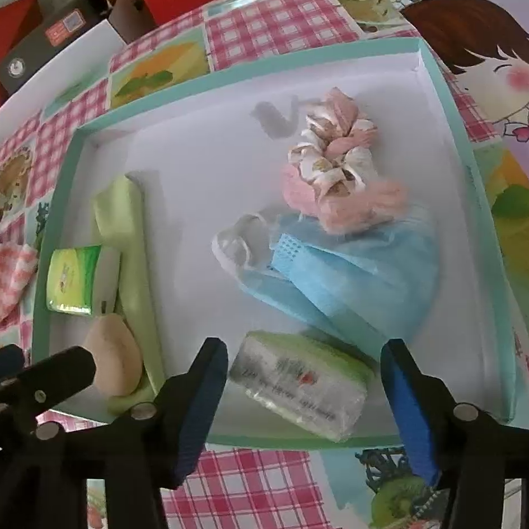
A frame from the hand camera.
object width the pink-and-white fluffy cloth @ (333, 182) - 2.0 inches.
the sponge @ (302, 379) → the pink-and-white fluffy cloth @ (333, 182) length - 3.5 inches.
